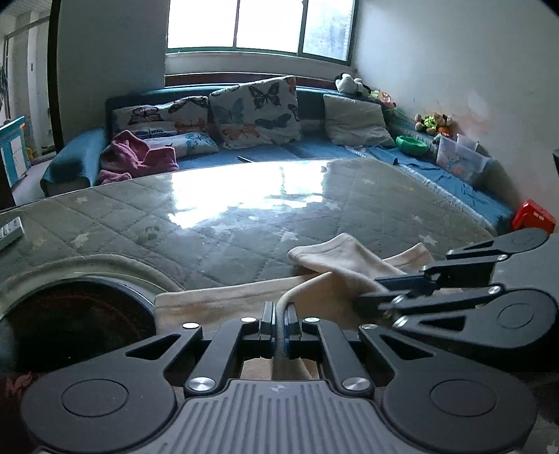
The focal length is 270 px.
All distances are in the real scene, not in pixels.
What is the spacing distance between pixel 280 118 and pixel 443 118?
53.05 inches

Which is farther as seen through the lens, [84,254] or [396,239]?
[396,239]

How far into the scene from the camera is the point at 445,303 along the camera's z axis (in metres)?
0.119

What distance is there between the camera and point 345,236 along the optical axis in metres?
0.274

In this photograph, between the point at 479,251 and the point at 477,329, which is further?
the point at 479,251

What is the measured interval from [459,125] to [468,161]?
444 millimetres

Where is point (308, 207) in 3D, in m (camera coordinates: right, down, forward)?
(0.039, -0.026, 0.354)

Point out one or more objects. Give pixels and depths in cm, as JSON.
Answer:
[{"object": "cream garment", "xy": [349, 257], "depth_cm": 25.3}, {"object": "pink garment", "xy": [135, 157], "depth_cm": 111.2}, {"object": "round table", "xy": [206, 236], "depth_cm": 28.2}]

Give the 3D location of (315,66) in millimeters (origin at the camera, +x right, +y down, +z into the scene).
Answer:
(380, -1723, 2445)

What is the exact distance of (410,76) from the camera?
1.993m

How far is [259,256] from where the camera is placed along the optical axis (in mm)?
265

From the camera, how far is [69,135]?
1296 millimetres

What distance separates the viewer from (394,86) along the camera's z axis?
86.64 inches

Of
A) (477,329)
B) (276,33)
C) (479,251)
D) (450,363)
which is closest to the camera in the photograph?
(450,363)

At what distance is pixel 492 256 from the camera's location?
0.136 meters

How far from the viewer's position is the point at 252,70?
2230mm

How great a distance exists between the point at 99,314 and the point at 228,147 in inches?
59.14

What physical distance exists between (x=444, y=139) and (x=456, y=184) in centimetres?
40.5
